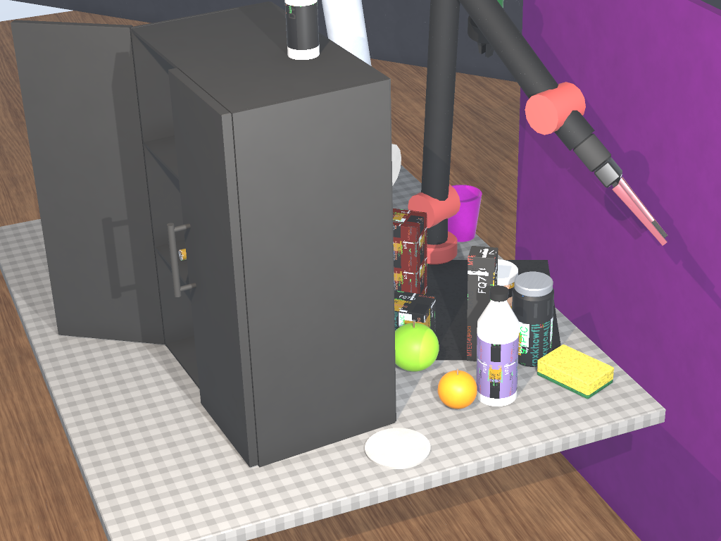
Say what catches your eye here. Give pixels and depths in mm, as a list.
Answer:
- cup [465,213]: 2731 mm
- box [479,290]: 2315 mm

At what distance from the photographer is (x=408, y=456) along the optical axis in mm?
2150

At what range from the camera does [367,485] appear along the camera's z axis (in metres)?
2.095

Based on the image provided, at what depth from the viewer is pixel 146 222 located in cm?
234.3

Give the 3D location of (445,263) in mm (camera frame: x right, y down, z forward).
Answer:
(164, -14, 2693)

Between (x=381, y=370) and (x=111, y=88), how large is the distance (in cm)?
62.3

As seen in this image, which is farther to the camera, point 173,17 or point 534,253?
point 173,17

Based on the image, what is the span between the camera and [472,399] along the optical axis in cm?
224.3

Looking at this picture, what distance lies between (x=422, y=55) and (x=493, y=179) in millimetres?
1135

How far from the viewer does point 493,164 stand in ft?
16.233

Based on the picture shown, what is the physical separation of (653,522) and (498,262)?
96.3cm

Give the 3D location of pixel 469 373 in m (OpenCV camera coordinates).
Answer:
(0.184, 0.174, 2.354)

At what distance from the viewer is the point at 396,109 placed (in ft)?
17.769

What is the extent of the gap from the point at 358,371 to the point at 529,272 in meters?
0.374

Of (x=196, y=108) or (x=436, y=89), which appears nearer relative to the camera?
(x=196, y=108)

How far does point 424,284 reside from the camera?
8.429ft

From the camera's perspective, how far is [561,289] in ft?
10.708

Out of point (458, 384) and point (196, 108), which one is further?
point (458, 384)
